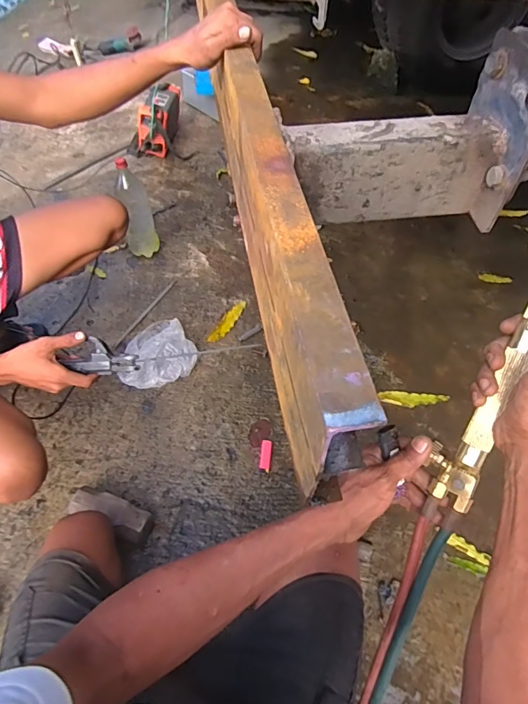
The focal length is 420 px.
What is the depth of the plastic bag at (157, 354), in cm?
111.4
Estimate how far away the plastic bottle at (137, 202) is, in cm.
127.8
